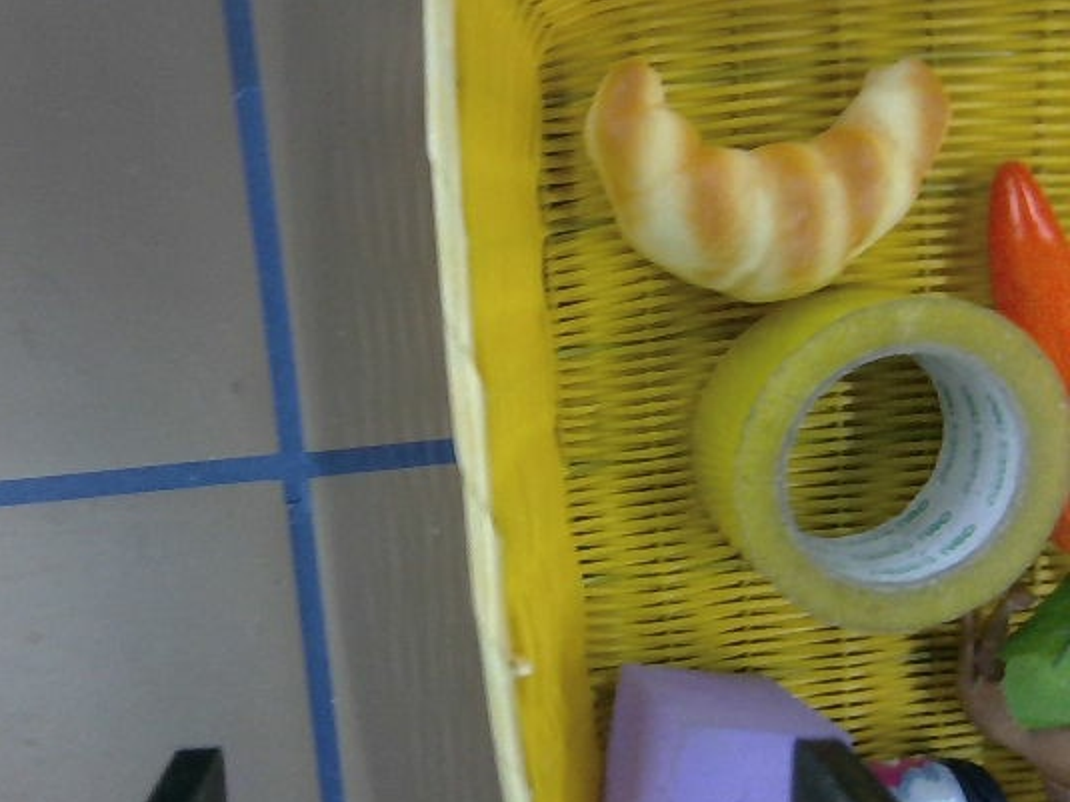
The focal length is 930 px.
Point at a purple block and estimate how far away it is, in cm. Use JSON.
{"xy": [709, 779], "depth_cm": 29.9}
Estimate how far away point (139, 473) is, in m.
0.354
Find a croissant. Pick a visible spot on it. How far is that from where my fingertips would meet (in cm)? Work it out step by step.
Where the fingertips would meet: at (503, 765), depth ≈ 16.0 cm
Croissant: at (763, 173), depth ≈ 29.3 cm
Ahead = object depth − fingertip depth = 29.3 − 16.0 = 13.3 cm
Right of the fingertips ≈ 9.2 cm
Down from the fingertips ≈ -13.9 cm
Total distance = √(ahead² + right² + down²) = √(13.3² + 9.2² + (-13.9)²) = 21.3 cm
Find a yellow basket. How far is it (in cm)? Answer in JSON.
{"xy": [479, 449], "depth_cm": 27.1}
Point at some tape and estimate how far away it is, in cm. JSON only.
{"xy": [883, 465], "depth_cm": 35.0}
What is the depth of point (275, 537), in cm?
36.0
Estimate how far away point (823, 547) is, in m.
0.336
